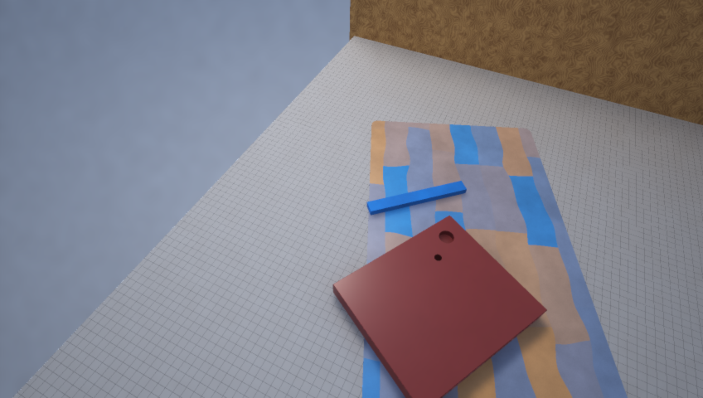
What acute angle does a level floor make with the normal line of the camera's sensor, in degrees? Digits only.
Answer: 51
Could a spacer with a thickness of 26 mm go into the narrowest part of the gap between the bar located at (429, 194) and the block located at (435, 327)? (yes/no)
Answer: Yes
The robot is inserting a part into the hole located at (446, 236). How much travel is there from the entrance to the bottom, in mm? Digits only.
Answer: 8
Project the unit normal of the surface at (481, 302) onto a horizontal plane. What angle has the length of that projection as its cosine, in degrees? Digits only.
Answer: 90
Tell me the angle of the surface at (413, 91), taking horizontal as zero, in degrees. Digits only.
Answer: 0
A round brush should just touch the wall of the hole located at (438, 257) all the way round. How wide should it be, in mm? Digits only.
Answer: 9
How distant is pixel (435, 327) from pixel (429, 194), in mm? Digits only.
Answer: 202
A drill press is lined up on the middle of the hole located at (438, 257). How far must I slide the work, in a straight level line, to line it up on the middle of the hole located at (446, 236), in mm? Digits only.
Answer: 34
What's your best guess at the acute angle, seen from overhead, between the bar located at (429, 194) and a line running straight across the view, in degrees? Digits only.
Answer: 17
